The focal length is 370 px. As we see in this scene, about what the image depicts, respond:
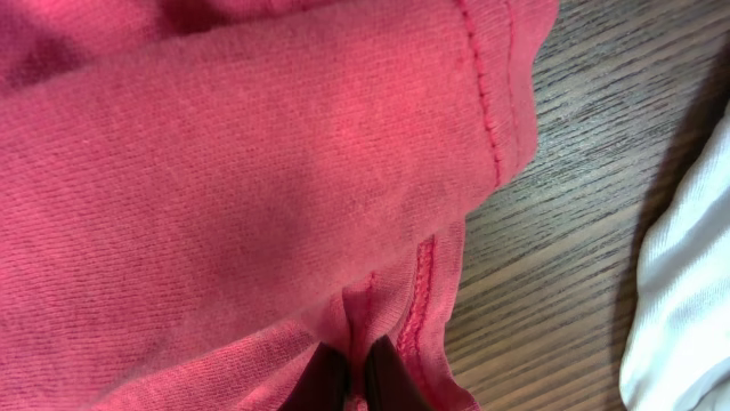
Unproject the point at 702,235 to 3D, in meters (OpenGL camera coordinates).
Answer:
(0.087, -0.008, -0.094)

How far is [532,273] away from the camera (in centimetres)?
9.9

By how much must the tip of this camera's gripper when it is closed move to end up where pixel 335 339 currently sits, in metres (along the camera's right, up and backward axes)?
(-0.005, 0.005, 0.015)

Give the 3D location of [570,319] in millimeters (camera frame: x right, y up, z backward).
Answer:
(62, -34, -109)

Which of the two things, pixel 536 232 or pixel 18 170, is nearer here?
pixel 18 170

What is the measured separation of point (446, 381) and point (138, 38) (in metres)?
0.110

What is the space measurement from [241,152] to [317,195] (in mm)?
17

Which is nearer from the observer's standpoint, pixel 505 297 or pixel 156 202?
pixel 156 202

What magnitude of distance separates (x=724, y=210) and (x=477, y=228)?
0.202ft

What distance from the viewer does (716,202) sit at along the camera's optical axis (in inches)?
3.55

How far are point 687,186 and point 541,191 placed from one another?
3.6 centimetres

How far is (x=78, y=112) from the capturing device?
0.062 m

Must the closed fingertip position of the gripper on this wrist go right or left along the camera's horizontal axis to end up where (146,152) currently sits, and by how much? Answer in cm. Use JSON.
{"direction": "left", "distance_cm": 3.8}

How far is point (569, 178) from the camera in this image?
0.087 metres

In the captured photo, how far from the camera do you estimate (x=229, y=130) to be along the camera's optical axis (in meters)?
0.067

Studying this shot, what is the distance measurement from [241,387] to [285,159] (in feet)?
0.209

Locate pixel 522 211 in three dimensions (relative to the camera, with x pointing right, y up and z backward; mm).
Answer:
(39, -2, -89)

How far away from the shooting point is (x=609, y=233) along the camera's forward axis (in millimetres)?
97

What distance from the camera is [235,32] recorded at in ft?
0.200

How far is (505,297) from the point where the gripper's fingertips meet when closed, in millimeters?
41

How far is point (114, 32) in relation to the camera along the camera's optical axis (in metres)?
0.063

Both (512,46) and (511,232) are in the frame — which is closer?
(512,46)

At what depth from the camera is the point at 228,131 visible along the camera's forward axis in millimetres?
67

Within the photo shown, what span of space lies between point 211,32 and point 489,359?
11.1cm

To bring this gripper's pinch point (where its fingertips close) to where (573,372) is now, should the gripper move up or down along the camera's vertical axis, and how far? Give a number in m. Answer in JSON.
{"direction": "down", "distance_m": 0.021}

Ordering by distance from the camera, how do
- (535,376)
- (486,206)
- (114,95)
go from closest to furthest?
(114,95), (486,206), (535,376)

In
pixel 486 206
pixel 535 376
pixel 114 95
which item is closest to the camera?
pixel 114 95
